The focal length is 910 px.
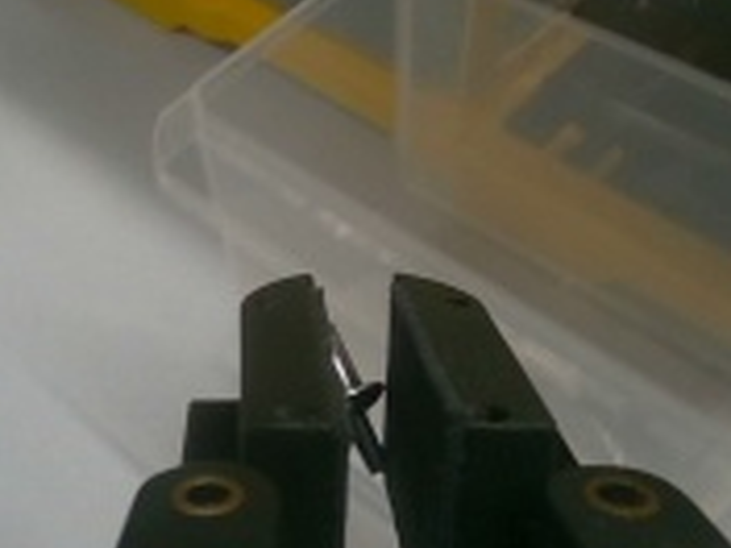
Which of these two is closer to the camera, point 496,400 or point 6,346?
point 496,400

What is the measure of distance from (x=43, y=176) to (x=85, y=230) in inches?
1.23

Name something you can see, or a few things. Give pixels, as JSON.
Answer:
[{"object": "small screw", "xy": [350, 384]}]

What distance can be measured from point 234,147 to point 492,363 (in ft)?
0.301

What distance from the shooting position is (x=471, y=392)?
81 millimetres

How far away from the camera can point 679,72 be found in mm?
182

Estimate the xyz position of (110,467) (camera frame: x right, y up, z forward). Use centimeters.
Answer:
(-6.8, -5.2, 23.3)

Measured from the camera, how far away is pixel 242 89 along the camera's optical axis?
185 millimetres

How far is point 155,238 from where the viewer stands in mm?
284

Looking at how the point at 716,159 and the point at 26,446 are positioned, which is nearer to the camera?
the point at 716,159

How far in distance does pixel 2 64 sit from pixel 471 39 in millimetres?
212

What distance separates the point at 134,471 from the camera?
233mm

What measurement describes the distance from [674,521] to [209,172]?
120 mm

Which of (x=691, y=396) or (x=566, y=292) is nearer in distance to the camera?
(x=691, y=396)

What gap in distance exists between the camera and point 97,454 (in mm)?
235

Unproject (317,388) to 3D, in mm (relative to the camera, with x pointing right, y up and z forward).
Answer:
(-5, -11, 83)

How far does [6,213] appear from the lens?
29.0 centimetres

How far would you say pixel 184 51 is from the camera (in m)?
0.345
